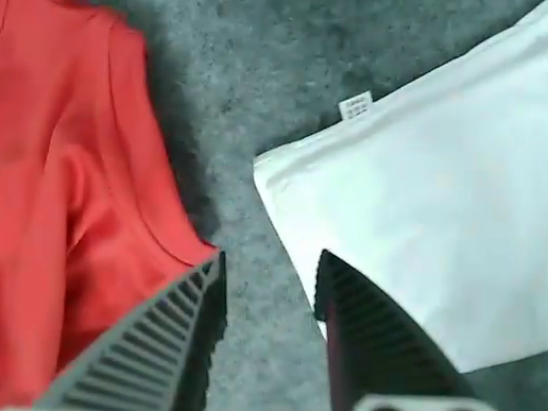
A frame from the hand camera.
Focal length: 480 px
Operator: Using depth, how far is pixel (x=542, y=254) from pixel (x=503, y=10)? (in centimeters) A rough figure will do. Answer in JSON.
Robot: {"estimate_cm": 11}
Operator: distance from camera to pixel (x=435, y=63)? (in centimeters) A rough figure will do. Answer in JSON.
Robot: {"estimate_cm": 19}
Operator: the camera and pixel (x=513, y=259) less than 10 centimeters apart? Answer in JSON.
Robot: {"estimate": false}
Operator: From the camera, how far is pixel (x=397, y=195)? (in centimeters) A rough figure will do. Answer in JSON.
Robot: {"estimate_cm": 21}
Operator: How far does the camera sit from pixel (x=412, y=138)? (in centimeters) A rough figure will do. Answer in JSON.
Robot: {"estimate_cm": 20}
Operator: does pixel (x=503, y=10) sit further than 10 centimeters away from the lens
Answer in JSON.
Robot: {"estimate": true}
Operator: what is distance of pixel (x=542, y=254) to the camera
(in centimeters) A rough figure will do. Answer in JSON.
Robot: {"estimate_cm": 22}
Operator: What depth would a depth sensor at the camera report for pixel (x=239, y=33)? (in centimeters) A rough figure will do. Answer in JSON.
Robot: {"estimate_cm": 19}
